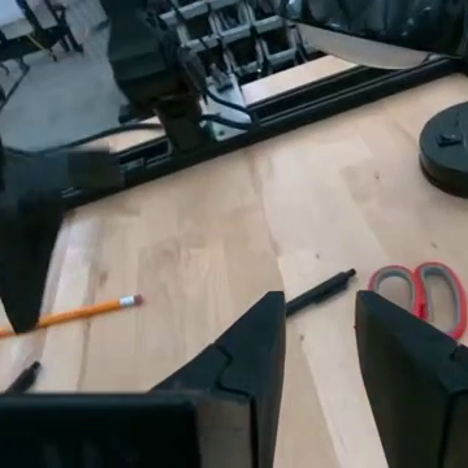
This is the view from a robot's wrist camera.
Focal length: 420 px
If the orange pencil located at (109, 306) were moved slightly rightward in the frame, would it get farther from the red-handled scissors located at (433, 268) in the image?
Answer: no
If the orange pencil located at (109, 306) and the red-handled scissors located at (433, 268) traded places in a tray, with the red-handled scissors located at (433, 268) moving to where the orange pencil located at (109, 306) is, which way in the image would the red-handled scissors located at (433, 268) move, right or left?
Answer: left
